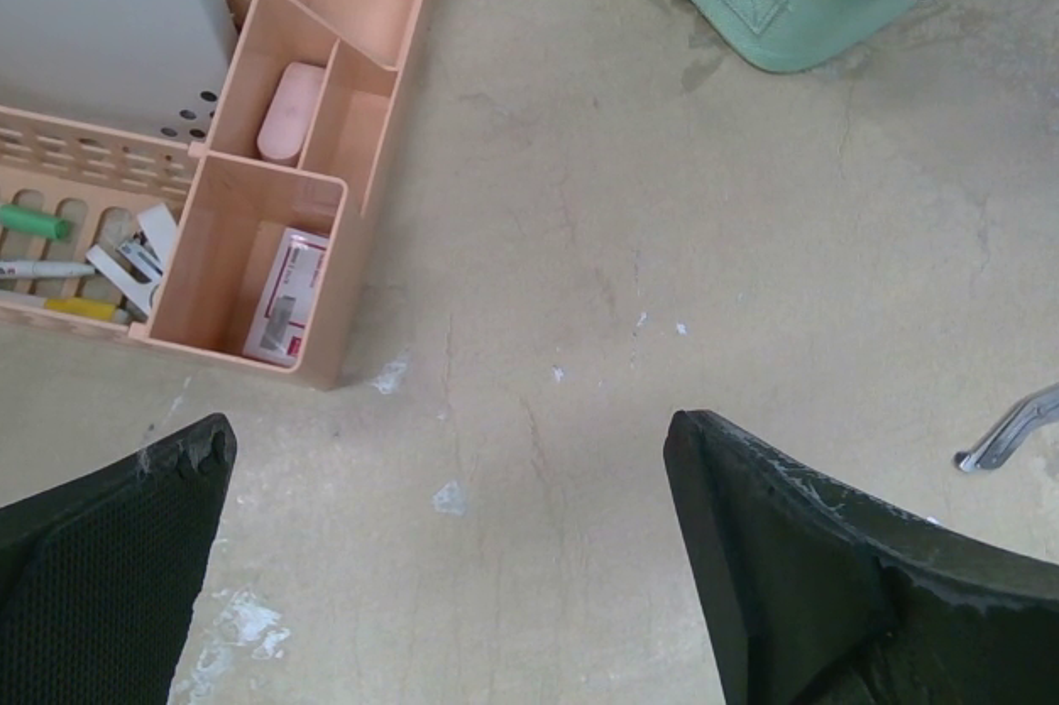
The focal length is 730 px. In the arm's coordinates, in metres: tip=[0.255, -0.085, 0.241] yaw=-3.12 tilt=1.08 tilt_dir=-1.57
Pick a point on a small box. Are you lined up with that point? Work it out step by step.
Small box: pixel (293, 281)
Going straight down, the gripper lands at: (463, 464)
Gap right in the image ≈ -0.086 m
Gap up in the image ≈ 0.088 m
Image right, in the arm's axes = (cos(yaw), sin(yaw)) = (cos(-3.12), sin(-3.12)) = (-1.000, -0.022)
Image up, in the arm's axes = (-sin(yaw), cos(yaw)) = (0.022, -1.000)
Move = gap right × image right + gap up × image up = -0.086 × (-1.000, -0.022) + 0.088 × (0.022, -1.000) = (0.088, -0.086) m
Goal = tip + move = (0.255, -0.085) + (0.088, -0.086) = (0.343, -0.171) m
Length of the move = √(0.088² + (-0.086)²) = 0.123 m
Lined up (within 0.02 m)? 0.123 ≥ 0.02, so no
